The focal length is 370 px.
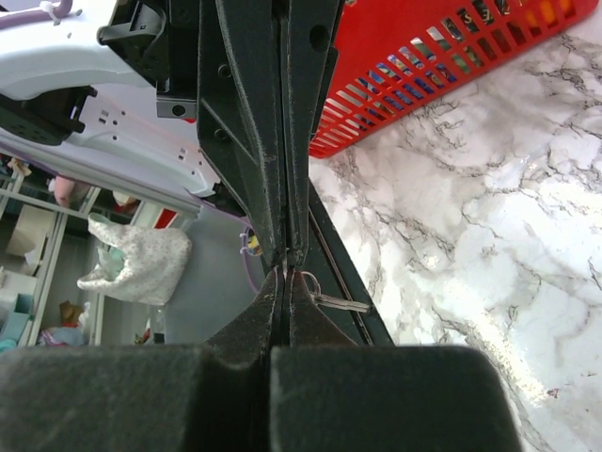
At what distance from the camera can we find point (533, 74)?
382 mm

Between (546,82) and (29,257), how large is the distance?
2711 millimetres

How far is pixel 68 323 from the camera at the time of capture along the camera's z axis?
2.17 metres

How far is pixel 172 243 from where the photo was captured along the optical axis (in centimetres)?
86.4

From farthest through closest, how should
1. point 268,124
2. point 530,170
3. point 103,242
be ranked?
point 103,242 → point 530,170 → point 268,124

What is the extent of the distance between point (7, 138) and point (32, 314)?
170.6 cm

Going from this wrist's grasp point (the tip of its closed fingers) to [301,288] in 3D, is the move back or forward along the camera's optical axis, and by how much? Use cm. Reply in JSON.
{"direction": "back", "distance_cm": 3.1}

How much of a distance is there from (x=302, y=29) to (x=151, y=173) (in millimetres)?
787

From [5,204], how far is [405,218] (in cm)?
265.1

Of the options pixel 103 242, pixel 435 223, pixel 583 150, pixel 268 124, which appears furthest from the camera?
pixel 103 242

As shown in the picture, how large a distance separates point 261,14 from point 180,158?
414 mm

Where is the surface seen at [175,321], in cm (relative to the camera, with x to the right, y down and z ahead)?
(-29.9, 21.8, 85.9)

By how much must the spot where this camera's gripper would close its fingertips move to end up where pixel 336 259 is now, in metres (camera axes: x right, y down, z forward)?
(0.053, 0.025, 0.377)

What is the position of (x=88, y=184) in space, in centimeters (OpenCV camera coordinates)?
(-45.1, -9.2, 77.0)

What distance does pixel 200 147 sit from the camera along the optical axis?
0.17 meters

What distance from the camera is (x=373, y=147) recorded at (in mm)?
531

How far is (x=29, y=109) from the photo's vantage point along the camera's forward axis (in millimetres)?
375

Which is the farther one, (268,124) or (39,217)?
(39,217)

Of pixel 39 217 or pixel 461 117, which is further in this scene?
pixel 39 217

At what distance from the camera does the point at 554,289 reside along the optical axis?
0.31 m

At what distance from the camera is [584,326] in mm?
289

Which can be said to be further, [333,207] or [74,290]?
[74,290]

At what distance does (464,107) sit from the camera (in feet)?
1.43

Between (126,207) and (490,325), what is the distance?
2530mm

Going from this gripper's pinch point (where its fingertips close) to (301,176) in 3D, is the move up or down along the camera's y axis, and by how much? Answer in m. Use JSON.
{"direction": "up", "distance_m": 0.038}

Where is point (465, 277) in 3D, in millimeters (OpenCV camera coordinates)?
(164, 50, 374)

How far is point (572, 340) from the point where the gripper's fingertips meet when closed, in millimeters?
273
